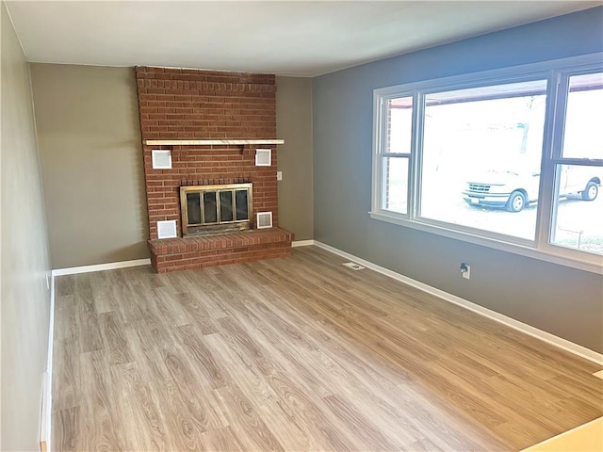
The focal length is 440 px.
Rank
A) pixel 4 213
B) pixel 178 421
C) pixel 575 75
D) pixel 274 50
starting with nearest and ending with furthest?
pixel 4 213 < pixel 178 421 < pixel 575 75 < pixel 274 50

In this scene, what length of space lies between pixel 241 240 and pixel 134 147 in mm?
1676

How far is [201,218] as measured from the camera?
561cm

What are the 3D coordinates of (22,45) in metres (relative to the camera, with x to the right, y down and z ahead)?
(-2.33, -1.50, 3.65)

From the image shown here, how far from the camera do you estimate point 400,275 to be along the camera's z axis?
186 inches

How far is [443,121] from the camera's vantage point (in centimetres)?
416

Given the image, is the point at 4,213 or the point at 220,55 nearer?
the point at 4,213

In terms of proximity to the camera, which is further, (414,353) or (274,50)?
(274,50)

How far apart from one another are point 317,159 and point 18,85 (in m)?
3.89

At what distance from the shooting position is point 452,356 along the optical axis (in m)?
3.07

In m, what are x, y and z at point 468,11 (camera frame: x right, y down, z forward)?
(1.08, -1.39, 2.84)

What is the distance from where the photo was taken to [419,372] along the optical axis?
287 centimetres

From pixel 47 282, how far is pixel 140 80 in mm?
2492

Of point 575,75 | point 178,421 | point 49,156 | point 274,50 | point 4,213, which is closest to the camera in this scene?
point 4,213

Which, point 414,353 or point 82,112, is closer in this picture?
point 414,353

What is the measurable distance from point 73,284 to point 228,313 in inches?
77.2

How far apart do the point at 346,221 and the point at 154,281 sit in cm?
243

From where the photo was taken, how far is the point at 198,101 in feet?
17.6

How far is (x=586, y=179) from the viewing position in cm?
298

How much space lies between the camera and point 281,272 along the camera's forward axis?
5.08 m

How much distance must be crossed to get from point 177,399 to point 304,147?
4.26 metres

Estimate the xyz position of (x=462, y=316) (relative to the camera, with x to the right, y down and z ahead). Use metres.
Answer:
(1.37, 0.77, 3.73)

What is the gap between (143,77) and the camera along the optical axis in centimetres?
500
